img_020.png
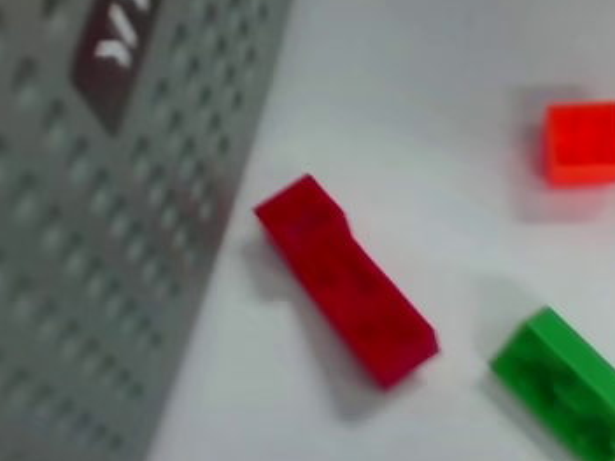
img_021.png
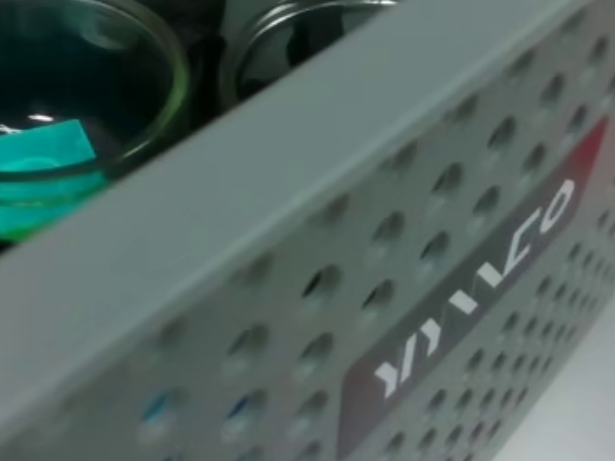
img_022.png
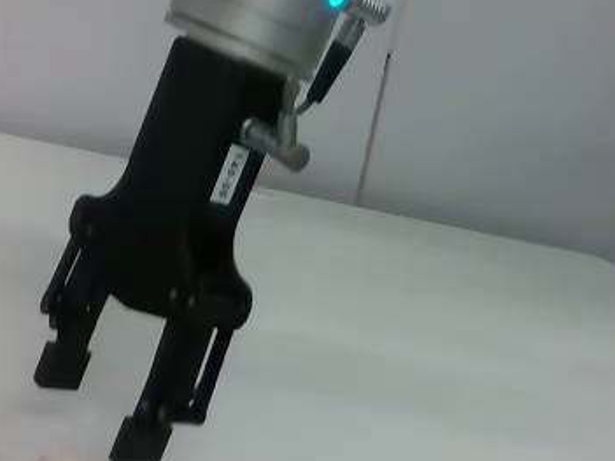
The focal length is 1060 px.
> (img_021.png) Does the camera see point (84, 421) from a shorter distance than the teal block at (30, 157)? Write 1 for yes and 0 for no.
1
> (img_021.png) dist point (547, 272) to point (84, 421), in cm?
That's roughly 10.4 centimetres.
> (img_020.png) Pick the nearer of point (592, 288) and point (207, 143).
Point (207, 143), it seems.
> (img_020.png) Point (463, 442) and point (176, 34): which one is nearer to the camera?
Pretty sure it's point (176, 34).
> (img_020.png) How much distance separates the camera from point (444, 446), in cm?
22.7 centimetres.
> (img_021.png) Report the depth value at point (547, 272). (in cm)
17.1 centimetres from the camera.
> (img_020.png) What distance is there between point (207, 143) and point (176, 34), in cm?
Around 3.3 centimetres, point to point.
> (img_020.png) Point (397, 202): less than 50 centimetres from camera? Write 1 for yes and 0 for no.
1
